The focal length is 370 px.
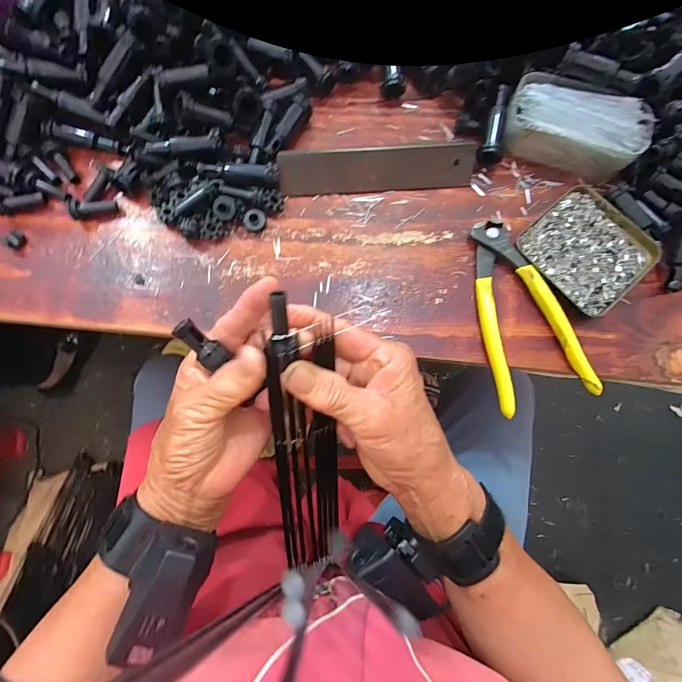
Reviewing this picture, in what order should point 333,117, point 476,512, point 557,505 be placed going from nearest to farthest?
point 476,512 → point 333,117 → point 557,505

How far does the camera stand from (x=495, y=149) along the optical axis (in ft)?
1.076

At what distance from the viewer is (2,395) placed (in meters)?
0.907

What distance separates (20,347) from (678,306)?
4.130 feet

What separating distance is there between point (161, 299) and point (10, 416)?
94.4 centimetres

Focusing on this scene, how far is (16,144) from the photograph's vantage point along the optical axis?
0.325m

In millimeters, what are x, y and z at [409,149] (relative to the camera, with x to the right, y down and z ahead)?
(61, -172, 328)

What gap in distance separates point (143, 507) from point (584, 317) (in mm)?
362

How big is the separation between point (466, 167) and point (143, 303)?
0.311m

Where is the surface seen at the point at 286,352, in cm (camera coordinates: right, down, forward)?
(-3.1, 0.6, 20.8)

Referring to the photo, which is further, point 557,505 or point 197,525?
point 557,505

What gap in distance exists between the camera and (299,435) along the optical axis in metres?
0.245

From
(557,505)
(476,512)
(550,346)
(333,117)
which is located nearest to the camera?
(476,512)

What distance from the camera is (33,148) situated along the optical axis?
0.331m

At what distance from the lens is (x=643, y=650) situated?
0.818 m

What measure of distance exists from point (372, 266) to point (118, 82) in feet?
0.885

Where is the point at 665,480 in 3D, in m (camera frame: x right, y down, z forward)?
(0.902, 0.386, 1.017)

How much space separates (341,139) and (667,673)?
1.208m

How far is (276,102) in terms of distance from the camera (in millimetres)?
337

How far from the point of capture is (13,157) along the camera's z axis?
12.91 inches

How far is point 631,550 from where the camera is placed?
0.917m

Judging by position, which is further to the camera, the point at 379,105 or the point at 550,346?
the point at 379,105

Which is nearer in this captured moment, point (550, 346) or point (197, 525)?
point (197, 525)
